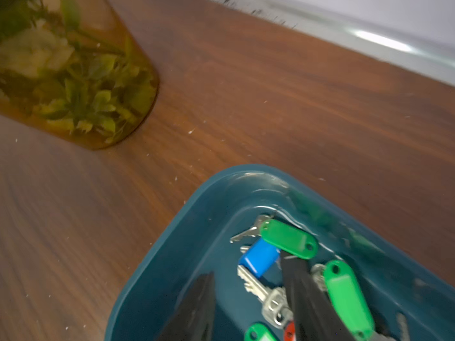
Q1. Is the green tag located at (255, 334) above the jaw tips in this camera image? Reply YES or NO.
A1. NO

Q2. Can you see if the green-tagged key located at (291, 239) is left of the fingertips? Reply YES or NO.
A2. NO

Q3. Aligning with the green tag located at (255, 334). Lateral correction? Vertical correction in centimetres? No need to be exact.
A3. right 1 centimeter, down 11 centimeters

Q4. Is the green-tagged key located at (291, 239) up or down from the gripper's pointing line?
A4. down

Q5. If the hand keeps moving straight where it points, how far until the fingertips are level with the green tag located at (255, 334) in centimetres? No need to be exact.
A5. 4 centimeters

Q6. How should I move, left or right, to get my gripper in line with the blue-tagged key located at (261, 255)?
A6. right

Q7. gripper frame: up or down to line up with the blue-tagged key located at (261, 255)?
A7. down

